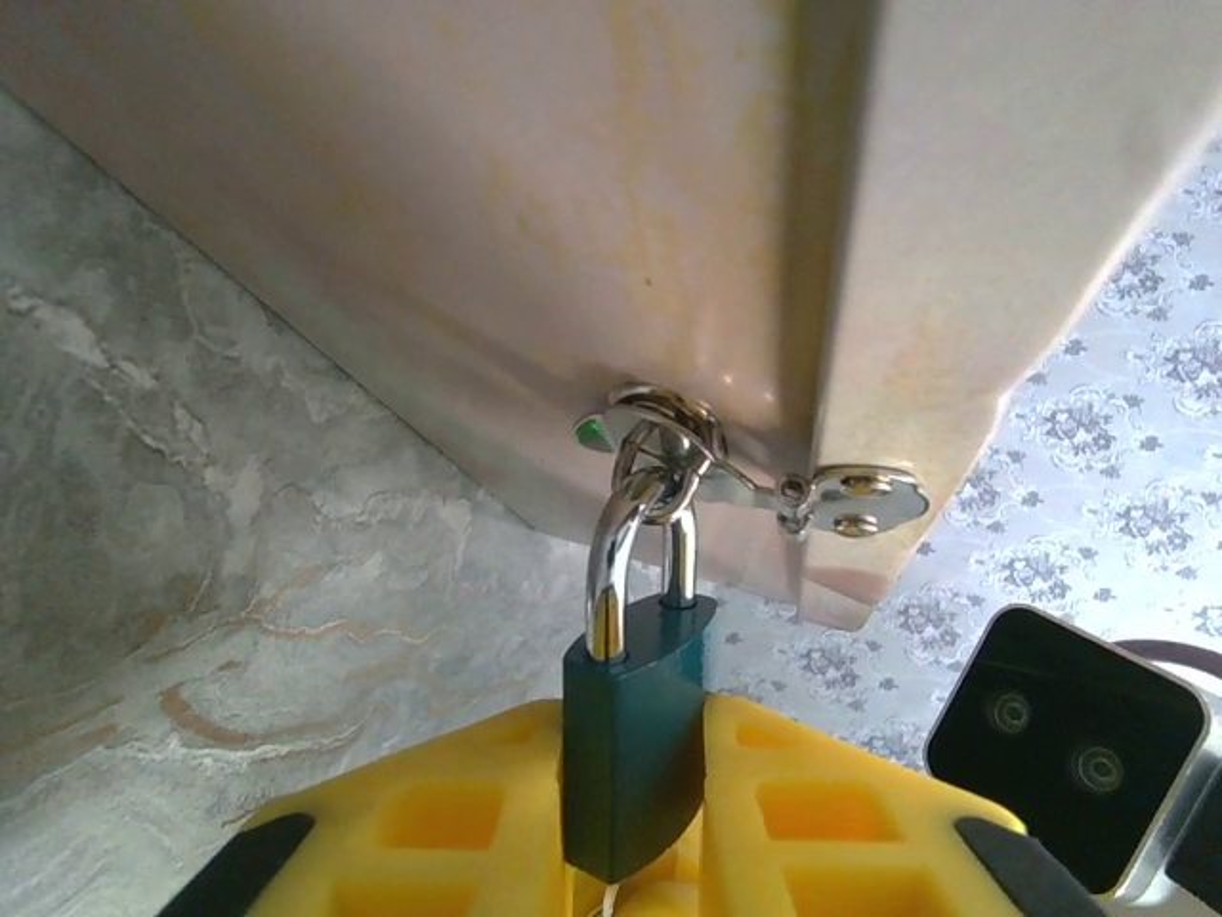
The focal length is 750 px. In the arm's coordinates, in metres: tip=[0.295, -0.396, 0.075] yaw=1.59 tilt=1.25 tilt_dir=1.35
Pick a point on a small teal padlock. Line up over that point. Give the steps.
Small teal padlock: at (640, 669)
Spot straight below the gripper: (256, 620)
Error right in the picture ≈ -0.005 m, after correcting for the viewing angle (in raw pixels, the point is right of the landing spot)
Error up in the picture ≈ 0.022 m, after correcting for the viewing angle (in raw pixels, the point is below the landing spot)
Picture right, in the arm's axes = (cos(yaw), sin(yaw)) = (cos(1.59), sin(1.59)) = (-0.019, 1.000)
Picture up, in the arm's axes = (-sin(yaw), cos(yaw)) = (-1.000, -0.019)
Move = error right * picture right + error up * picture up = -0.005 * (-0.019, 1.000) + 0.022 * (-1.000, -0.019) = (-0.022, -0.005) m
Goal = tip + move = (0.295, -0.396) + (-0.022, -0.005) = (0.273, -0.401) m
Length of the move = sqrt((-0.022)^2 + (-0.005)^2) = 0.023 m
Lined up before moving (within 0.02 m)? 0.023 >= 0.02, so no
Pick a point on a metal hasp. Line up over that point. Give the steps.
Metal hasp: at (764, 488)
Spot straight below the gripper: (256, 620)
Error right in the picture ≈ 0.020 m
Error up in the picture ≈ 0.028 m
Picture right, in the arm's axes = (cos(yaw), sin(yaw)) = (cos(1.59), sin(1.59)) = (-0.019, 1.000)
Picture up, in the arm's axes = (-sin(yaw), cos(yaw)) = (-1.000, -0.019)
Move = error right * picture right + error up * picture up = 0.020 * (-0.019, 1.000) + 0.028 * (-1.000, -0.019) = (-0.028, 0.019) m
Goal = tip + move = (0.295, -0.396) + (-0.028, 0.019) = (0.267, -0.377) m
Length of the move = sqrt((-0.028)^2 + 0.019^2) = 0.034 m
Lined up before moving (within 0.02 m)? 0.034 >= 0.02, so no
